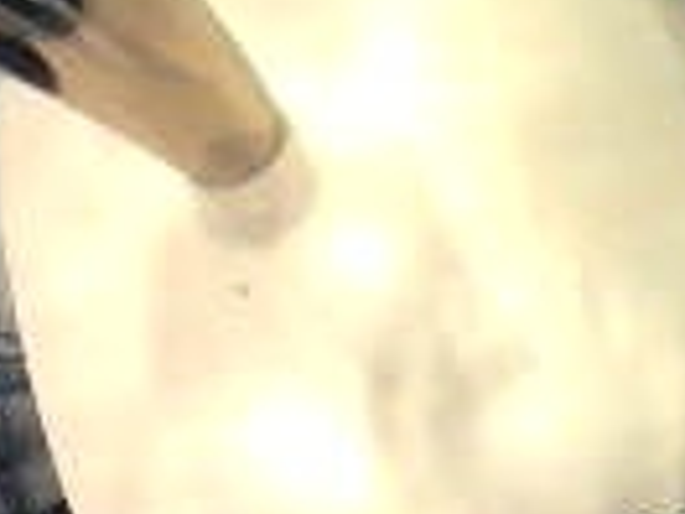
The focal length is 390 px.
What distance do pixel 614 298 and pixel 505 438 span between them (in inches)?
5.52

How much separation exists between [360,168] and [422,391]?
0.184 metres

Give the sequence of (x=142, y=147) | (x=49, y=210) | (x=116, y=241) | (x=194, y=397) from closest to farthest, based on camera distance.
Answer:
1. (x=142, y=147)
2. (x=194, y=397)
3. (x=116, y=241)
4. (x=49, y=210)

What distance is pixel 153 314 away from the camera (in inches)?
13.22

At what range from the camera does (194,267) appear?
0.338m

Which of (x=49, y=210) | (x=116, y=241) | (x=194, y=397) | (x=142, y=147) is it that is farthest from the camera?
(x=49, y=210)

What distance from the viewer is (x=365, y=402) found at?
29.1cm

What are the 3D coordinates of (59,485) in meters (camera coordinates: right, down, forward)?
(-1.084, 0.804, 1.046)

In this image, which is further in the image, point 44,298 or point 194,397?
point 44,298

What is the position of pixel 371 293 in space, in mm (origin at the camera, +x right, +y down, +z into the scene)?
(22, 27, 309)

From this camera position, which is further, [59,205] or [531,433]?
[59,205]

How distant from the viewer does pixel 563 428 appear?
0.265 metres

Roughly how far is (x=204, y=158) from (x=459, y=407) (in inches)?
10.49

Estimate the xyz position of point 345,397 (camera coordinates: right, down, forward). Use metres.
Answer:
(0.004, 0.109, 0.294)

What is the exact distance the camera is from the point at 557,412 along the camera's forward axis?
26.8cm

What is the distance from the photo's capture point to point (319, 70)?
0.359 meters

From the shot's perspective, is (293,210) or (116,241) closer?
(293,210)

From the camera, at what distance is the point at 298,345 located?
12.15 inches

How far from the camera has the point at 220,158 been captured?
295mm

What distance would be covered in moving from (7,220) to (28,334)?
159mm

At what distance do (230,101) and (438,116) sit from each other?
16.6cm

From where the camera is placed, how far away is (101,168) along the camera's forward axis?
0.382 metres

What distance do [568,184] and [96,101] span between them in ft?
1.073
